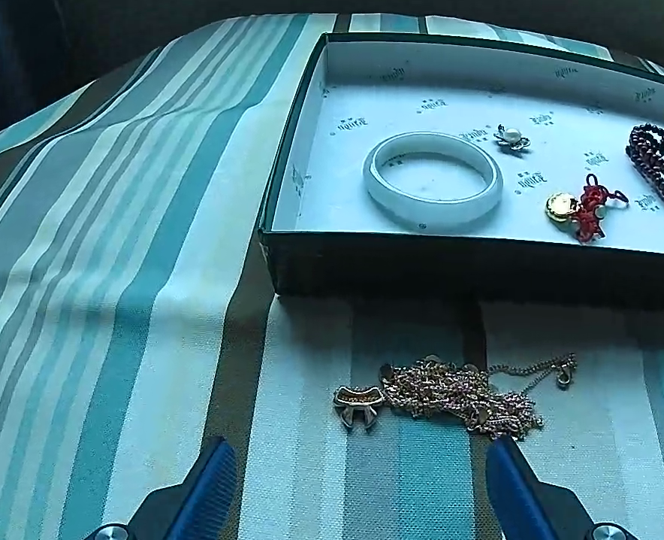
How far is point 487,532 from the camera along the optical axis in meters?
0.119

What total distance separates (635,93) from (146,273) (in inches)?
14.13

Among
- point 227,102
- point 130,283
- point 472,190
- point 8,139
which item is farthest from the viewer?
point 8,139

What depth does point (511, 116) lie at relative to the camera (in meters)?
0.277

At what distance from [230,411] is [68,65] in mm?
816

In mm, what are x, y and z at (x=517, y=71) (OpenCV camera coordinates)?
(131, -149, 297)

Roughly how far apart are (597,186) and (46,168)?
0.346 metres

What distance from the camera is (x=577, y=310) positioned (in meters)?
0.172

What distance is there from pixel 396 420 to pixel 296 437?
3.4 centimetres

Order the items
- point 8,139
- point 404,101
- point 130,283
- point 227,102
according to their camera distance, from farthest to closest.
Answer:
point 8,139
point 227,102
point 404,101
point 130,283

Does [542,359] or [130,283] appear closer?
[542,359]

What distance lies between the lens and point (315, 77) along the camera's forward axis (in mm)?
271

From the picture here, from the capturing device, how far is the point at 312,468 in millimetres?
138

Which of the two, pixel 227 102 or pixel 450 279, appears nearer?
pixel 450 279

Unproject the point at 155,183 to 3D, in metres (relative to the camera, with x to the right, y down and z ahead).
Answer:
(-0.101, -0.051, 0.248)

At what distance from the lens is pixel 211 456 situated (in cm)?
10.1

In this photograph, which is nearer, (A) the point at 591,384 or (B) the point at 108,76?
(A) the point at 591,384

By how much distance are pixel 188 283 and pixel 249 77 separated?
247 millimetres

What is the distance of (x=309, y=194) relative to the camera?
0.226 metres

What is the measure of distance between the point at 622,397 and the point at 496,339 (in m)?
0.055

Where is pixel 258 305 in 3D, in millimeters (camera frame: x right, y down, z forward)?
(-29, 14, 182)

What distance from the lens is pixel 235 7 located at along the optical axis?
685mm

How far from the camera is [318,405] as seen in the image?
0.153m
